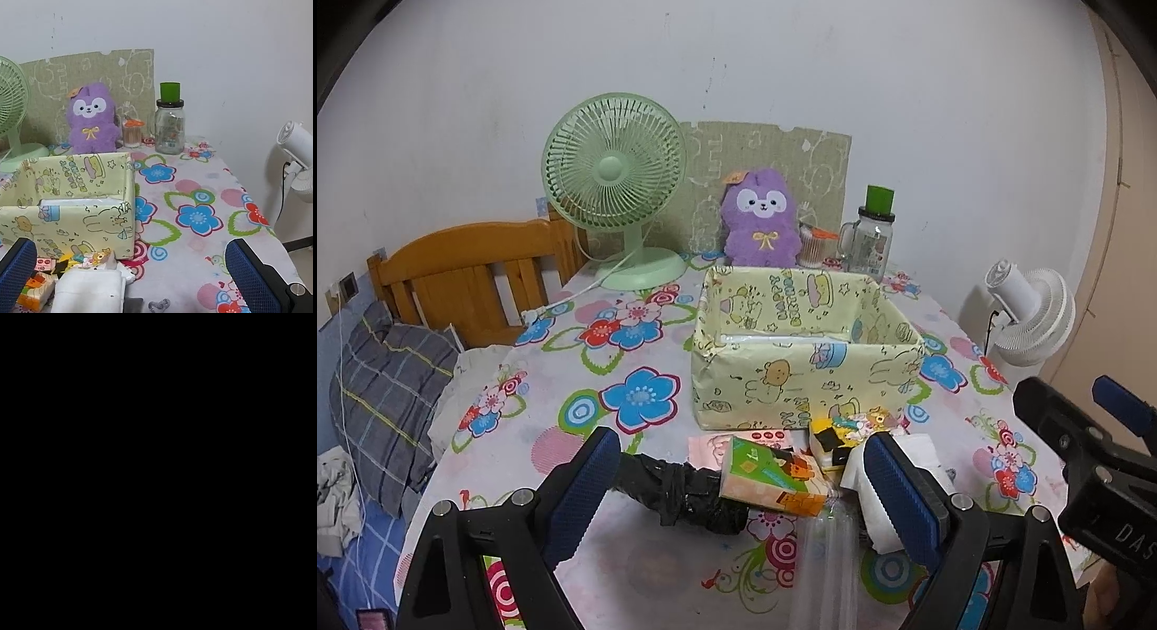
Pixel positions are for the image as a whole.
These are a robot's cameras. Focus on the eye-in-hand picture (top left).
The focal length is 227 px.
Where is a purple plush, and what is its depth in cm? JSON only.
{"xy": [92, 124], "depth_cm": 57.5}
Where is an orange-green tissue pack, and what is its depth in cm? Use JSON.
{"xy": [35, 291], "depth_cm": 21.9}
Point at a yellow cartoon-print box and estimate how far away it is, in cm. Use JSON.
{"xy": [74, 218], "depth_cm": 25.7}
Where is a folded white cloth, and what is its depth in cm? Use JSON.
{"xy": [88, 306], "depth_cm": 18.3}
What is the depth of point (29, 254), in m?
0.098
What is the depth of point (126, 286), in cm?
26.2
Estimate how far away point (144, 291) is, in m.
0.255
